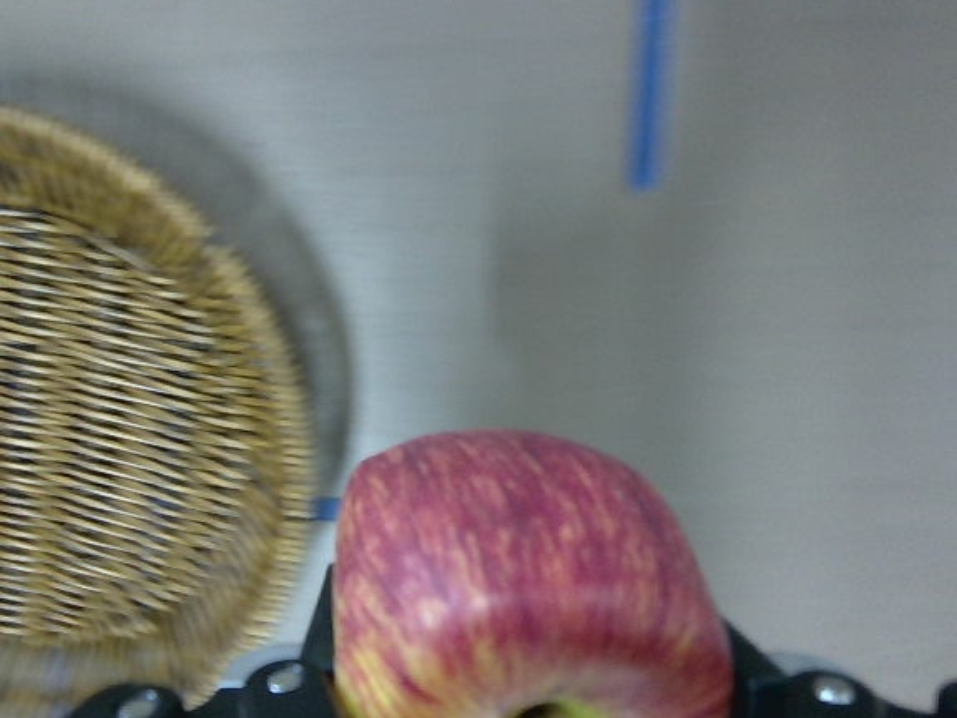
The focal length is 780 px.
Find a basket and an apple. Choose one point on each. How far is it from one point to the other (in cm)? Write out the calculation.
Basket: at (102, 536), depth ≈ 32.9 cm
Apple: at (522, 604), depth ≈ 10.7 cm
Gap in the image plane ≈ 16.1 cm
Depth gap = 32.9 − 10.7 = 22.2 cm
Straight-line distance = √(gap in the image plane² + depth gap²) = √(16.1² + 22.2²) = 27.4 cm
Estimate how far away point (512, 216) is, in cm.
28.4
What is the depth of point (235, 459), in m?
0.312
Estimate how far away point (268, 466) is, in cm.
29.8
